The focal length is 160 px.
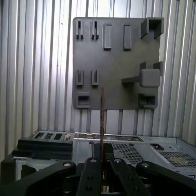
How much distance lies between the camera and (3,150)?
0.38 metres

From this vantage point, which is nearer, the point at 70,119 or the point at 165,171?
the point at 165,171

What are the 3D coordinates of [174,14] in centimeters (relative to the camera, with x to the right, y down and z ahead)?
(18.4, -20.1, 39.9)

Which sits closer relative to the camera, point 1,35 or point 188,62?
point 1,35

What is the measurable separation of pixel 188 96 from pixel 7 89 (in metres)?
0.44

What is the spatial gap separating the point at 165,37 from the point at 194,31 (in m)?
0.07

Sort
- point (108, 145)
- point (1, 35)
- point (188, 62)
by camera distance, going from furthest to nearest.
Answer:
point (188, 62) → point (1, 35) → point (108, 145)

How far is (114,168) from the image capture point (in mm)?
100

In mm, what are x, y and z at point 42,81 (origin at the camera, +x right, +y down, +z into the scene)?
(-133, -39, 379)

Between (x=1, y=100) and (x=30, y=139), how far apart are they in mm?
175

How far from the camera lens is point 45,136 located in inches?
13.46

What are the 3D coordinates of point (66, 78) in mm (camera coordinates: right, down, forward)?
(-75, -47, 383)

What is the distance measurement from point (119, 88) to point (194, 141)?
23.8 centimetres

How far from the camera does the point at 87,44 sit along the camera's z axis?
0.38m

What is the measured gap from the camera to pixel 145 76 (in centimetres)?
25.5

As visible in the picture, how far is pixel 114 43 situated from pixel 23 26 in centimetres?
21.6

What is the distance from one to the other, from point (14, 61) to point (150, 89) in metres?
0.33

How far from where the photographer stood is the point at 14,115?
0.38 meters

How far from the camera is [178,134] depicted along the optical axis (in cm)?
41.8

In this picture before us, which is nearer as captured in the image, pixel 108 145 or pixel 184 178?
pixel 184 178

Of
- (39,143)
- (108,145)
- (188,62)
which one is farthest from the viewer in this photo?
(188,62)

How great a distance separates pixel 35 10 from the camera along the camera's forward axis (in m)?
0.37

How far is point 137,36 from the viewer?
0.39m
